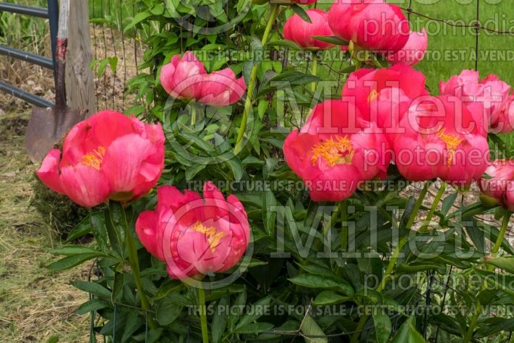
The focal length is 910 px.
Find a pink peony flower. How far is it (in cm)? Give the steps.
Location: (105, 160)
Endpoints: (39, 177), (163, 144)
Size in the image = sqrt((163 - 39)^2 + (177 - 144)^2) = 128 px
True size: about 14.5 cm
Depth = focal length * true size / size in the image = 910 * 14.5 / 128 = 103.1 cm
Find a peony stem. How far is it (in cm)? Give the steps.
Location: (253, 77)
Endpoints: (236, 154), (275, 3)
Size in the image = sqrt((275 - 236)^2 + (154 - 3)^2) = 156 px
True size: about 20.9 cm
Depth = focal length * true size / size in the image = 910 * 20.9 / 156 = 121.9 cm
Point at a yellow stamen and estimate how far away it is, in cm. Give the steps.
Location: (333, 151)
Endpoints: (310, 153), (353, 149)
Size in the image = sqrt((353 - 310)^2 + (153 - 149)^2) = 43 px
True size: about 4.8 cm
Depth = focal length * true size / size in the image = 910 * 4.8 / 43 = 101.6 cm
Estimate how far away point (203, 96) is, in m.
1.333
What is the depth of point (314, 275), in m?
1.086
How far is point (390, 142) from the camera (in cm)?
97.9
